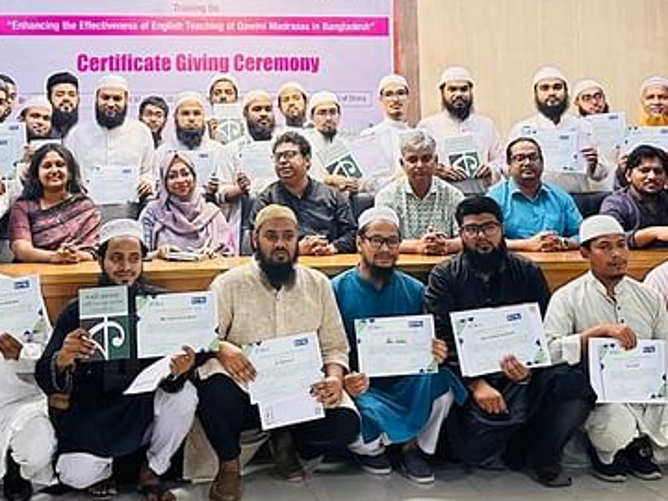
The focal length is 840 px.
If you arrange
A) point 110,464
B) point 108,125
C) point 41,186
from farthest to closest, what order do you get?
point 108,125 → point 41,186 → point 110,464

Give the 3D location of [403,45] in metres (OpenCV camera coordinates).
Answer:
(0.58, -1.74, 7.19)

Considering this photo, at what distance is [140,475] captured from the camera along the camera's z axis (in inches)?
129

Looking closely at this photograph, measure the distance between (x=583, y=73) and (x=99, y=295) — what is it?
5.74 meters

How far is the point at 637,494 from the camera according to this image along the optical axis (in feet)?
10.9

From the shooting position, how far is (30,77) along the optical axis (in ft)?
21.4

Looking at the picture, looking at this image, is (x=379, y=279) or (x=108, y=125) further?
(x=108, y=125)

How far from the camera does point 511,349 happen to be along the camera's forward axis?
10.9 feet

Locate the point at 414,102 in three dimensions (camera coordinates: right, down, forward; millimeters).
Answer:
(676, -1264, 7285)

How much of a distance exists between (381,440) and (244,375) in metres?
0.69

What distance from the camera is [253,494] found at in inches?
128

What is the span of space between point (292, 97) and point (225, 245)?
4.88 ft

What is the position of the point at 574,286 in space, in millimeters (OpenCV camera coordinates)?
(978, 147, 3588)

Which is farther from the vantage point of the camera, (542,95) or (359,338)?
(542,95)

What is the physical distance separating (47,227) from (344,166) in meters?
1.50

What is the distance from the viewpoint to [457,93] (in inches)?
204

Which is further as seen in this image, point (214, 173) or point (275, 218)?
point (214, 173)

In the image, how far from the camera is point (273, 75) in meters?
6.94

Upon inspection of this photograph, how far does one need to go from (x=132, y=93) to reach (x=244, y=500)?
4.34m

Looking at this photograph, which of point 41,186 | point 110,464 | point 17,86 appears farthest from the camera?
point 17,86

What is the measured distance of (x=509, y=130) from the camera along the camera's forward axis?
296 inches

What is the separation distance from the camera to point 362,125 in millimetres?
7100

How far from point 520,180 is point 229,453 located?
82.0 inches
